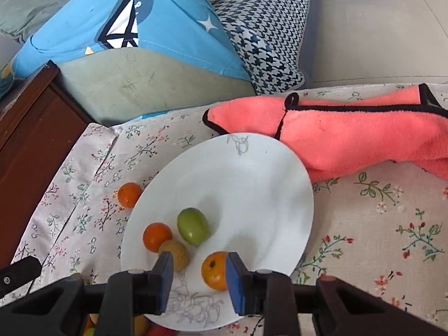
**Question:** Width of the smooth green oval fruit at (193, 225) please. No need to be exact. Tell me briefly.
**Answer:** Best guess: 3 cm.

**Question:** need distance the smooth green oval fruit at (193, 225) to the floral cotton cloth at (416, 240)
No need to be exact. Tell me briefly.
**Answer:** approx 19 cm

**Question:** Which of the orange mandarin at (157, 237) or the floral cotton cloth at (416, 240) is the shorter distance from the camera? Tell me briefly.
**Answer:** Should be the floral cotton cloth.

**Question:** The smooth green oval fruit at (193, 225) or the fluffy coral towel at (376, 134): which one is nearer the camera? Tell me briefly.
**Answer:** Looks like the fluffy coral towel.

